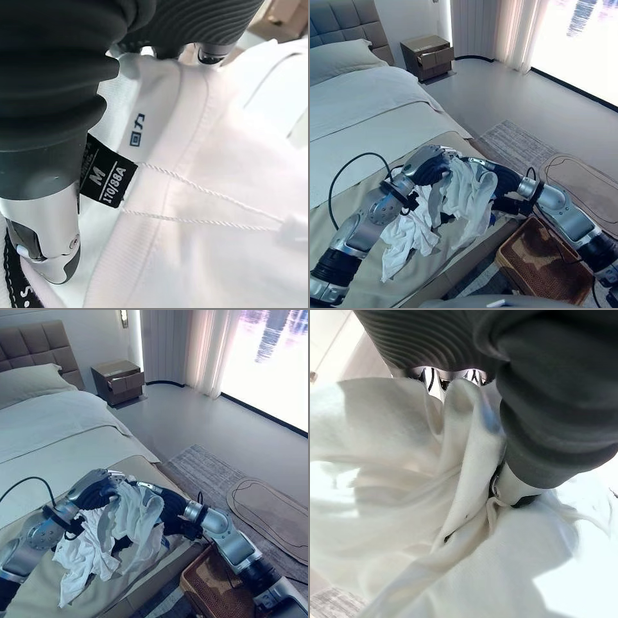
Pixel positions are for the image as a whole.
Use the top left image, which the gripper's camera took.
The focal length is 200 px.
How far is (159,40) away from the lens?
0.094m

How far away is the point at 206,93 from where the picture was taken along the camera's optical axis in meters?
0.140

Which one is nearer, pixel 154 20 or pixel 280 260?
pixel 154 20

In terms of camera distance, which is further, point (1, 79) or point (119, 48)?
point (119, 48)

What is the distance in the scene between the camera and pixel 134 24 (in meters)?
0.065

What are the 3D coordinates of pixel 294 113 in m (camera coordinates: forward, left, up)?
(0.673, -0.420, 0.119)

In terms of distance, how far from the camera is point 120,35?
0.064m

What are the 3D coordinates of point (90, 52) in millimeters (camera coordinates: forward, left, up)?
(60, 19, 30)

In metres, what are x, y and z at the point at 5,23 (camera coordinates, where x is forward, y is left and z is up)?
(0.043, 0.033, 0.029)

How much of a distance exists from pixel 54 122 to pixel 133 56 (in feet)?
0.226

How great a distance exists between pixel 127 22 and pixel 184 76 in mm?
70

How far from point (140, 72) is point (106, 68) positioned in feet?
0.176

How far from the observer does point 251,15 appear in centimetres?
9.2

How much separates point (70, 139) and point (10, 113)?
2.0cm

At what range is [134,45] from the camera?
104mm

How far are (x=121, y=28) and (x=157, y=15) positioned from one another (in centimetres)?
2.6

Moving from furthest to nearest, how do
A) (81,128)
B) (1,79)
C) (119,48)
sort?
(119,48) > (81,128) > (1,79)

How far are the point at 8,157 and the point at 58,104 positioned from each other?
0.102 feet

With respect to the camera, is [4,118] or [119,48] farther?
[119,48]

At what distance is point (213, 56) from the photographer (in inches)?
4.41

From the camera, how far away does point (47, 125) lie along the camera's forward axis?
0.062 m

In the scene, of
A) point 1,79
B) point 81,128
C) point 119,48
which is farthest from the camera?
point 119,48

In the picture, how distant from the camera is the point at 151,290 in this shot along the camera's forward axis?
107 mm
